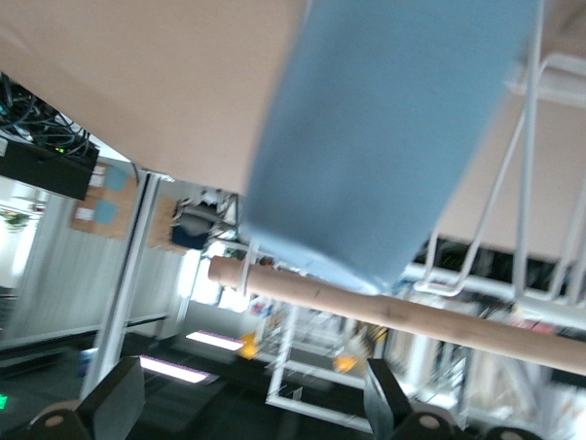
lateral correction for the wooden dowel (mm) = right: 126
